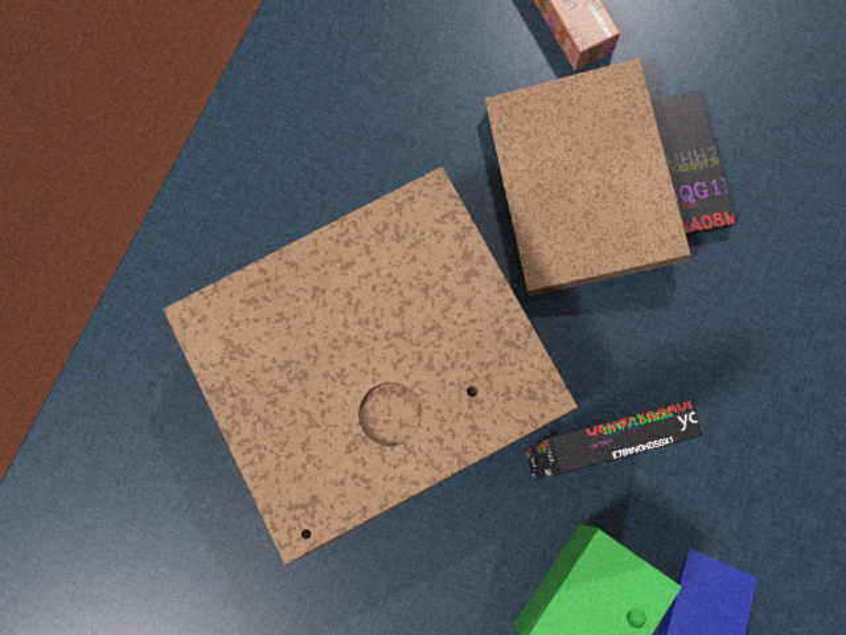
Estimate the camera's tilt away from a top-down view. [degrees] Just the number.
11
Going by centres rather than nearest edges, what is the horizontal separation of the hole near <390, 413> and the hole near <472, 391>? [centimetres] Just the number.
5
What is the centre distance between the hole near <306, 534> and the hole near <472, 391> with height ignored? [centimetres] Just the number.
12
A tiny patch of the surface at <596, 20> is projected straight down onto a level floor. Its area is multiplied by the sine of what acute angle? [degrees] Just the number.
90
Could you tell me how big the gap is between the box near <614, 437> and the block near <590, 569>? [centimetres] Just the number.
3
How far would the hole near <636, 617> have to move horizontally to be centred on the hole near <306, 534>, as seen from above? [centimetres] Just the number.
18
